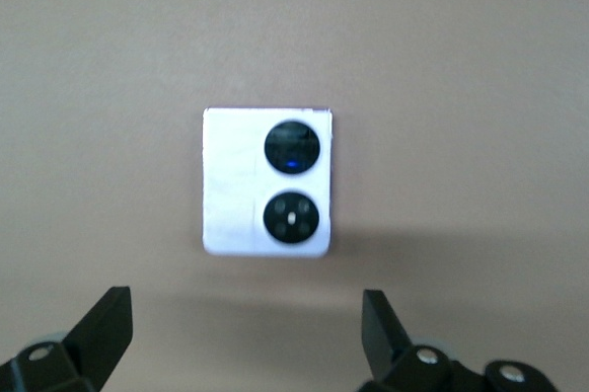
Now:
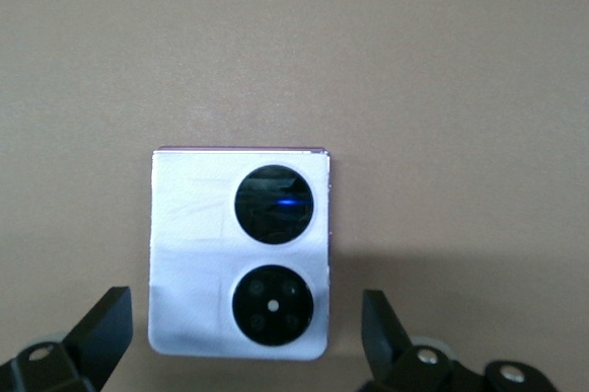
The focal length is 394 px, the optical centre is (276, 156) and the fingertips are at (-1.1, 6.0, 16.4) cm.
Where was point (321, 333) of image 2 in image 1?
[325, 235]
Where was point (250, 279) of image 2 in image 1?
[275, 199]
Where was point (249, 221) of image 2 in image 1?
[275, 158]
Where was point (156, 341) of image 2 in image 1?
[209, 243]
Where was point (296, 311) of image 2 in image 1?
[307, 220]
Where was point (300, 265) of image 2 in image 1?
[310, 190]
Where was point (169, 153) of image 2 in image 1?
[216, 110]
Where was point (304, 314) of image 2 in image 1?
[313, 222]
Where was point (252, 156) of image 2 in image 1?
[276, 113]
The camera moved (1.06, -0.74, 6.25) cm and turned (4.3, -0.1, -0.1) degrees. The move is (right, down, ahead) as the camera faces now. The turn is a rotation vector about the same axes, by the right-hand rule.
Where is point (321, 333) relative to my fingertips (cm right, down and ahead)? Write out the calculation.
Match in image 1: (325, 235)
Lens distortion: small
Corrected for the turn = (325, 235) rotated by (-4.3, 0.1, 0.1) degrees = (326, 266)
Shift in y = 266 - 333 = -67 px
Pixels from centre = 266 - 156 = 110 px
Depth = (focal length · move down - pixels from centre · move ahead) / shift = (394 · (-0.74) - 110 · 6.25) / (-67) = (-291.56 - 687.5) / (-67) = -979.06 / (-67) = 14.6 cm
Right of the camera = (x - centre x) · depth / focal length = (321 - 276) · 14.6 / 394 = 1.7 cm
Down from the camera = (y - centre y) · depth / focal length = (333 - 156) · 14.6 / 394 = 6.6 cm
From the fingertips = (right, down, depth) - fingertips = (1.7, 6.6, 14.6) - (-1.1, 6.0, 16.4) = (2.8, 0.6, -1.8) cm
Would the fingertips close on that exact spot? maybe
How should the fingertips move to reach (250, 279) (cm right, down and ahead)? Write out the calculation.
Match in image 1: (275, 199)
Lens distortion: small
Corrected for the turn = (275, 199) rotated by (-4.3, 0.1, 0.1) degrees = (276, 229)
Shift in y = 229 - 279 = -50 px
Pixels from centre = 229 - 156 = 73 px
Depth = (focal length · move down - pixels from centre · move ahead) / shift = (394 · (-0.74) - 73 · 6.25) / (-50) = (-291.56 - 456.25) / (-50) = -747.81 / (-50) = 15.0 cm
Right of the camera = (x - centre x) · depth / focal length = (250 - 276) · 15.0 / 394 = -1.0 cm
Down from the camera = (y - centre y) · depth / focal length = (279 - 156) · 15.0 / 394 = 4.7 cm
From the fingertips = (right, down, depth) - fingertips = (-1.0, 4.7, 15.0) - (-1.1, 6.0, 16.4) = (0.1, -1.3, -1.4) cm
Would the fingertips close on that exact spot? maybe
